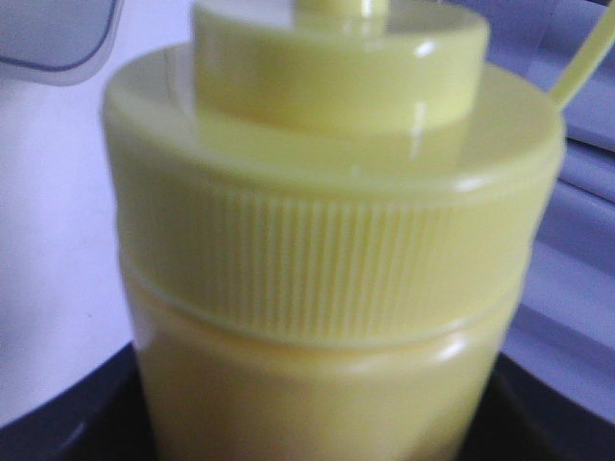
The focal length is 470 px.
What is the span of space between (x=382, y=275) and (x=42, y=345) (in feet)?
0.846

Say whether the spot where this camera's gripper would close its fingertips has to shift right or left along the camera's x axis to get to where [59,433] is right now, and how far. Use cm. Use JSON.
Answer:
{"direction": "left", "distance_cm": 3.5}

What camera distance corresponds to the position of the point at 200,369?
0.206 feet

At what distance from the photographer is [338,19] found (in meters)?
0.062

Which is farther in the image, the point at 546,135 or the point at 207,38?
the point at 546,135

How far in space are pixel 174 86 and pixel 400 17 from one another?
0.035 m

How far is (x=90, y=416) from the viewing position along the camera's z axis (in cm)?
6.6

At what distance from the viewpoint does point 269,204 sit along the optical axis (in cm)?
4.7

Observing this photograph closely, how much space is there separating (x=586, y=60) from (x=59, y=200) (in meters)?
0.218

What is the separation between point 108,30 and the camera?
0.552 feet

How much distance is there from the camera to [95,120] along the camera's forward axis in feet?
0.739

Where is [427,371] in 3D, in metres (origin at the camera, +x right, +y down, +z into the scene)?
(0.016, 0.020, 0.061)

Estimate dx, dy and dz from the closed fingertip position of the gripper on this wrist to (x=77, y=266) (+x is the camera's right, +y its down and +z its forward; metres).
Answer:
(-0.123, -0.007, 0.136)

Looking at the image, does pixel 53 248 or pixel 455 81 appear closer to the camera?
pixel 455 81

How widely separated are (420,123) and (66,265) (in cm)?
23.2

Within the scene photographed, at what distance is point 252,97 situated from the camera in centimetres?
6.0

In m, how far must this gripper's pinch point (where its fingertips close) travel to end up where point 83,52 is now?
0.129

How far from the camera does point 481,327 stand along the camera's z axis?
0.224ft

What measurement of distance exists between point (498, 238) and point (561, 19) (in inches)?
34.86

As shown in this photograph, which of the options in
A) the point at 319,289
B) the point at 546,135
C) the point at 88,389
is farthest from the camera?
the point at 546,135

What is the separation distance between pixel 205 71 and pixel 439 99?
33mm

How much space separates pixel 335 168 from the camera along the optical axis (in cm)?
5.0

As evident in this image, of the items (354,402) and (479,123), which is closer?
(354,402)

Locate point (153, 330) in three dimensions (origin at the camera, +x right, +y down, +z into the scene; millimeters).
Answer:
(-20, 15, 63)

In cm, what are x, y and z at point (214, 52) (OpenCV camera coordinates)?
(-1.2, -2.2, 6.3)

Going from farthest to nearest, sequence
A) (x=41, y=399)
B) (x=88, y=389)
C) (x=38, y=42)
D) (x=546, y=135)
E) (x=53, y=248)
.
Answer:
(x=41, y=399)
(x=53, y=248)
(x=38, y=42)
(x=546, y=135)
(x=88, y=389)

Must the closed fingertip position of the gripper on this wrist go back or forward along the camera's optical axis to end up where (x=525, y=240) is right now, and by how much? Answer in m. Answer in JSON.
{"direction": "back", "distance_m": 0.036}
